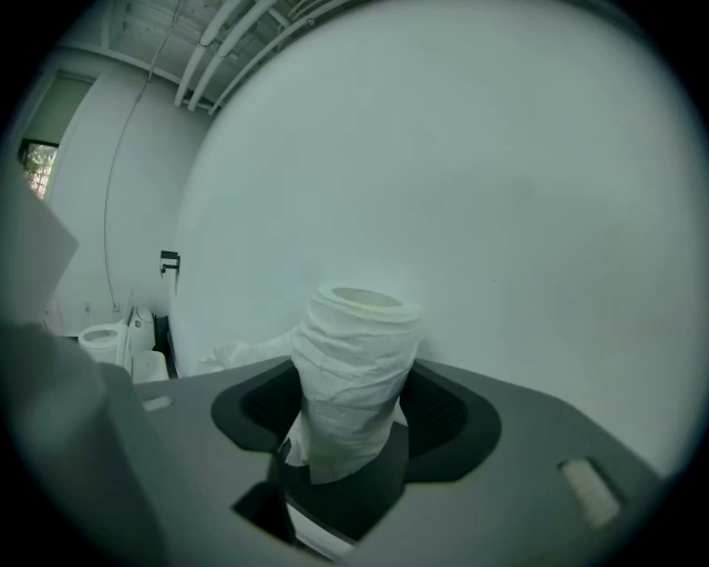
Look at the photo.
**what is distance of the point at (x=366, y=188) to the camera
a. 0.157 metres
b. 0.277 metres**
a

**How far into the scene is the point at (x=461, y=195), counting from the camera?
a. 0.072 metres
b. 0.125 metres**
b

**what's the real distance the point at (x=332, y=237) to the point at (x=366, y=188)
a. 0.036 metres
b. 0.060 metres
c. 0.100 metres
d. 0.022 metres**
b

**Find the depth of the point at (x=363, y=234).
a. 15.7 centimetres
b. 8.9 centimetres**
a

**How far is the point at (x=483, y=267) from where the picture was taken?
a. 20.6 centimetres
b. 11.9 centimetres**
b

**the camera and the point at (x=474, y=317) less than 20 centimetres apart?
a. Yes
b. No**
a

